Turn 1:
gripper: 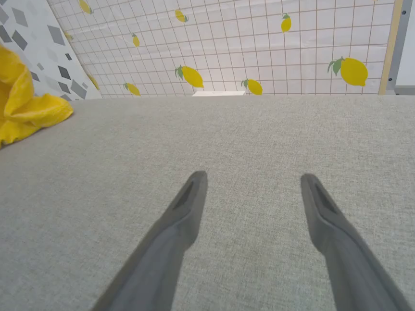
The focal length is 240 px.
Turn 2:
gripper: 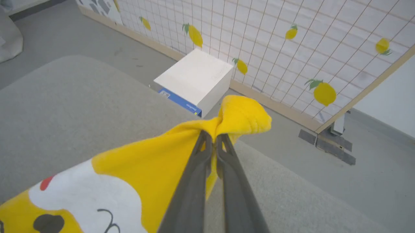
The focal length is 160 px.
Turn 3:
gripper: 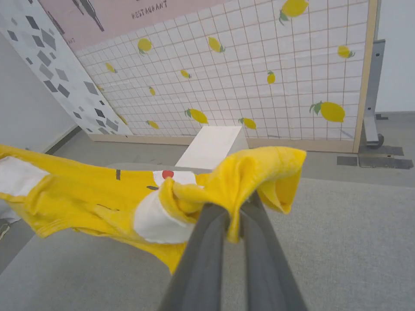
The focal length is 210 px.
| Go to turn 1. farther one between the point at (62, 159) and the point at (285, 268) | the point at (62, 159) |
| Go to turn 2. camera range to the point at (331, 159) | 0.66 meters |
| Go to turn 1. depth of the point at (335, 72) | 0.70 meters |
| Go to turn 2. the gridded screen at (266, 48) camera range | 0.59 meters |
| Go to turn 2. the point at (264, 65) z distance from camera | 0.65 meters |
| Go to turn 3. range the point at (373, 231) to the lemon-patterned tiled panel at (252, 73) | 0.64 meters |
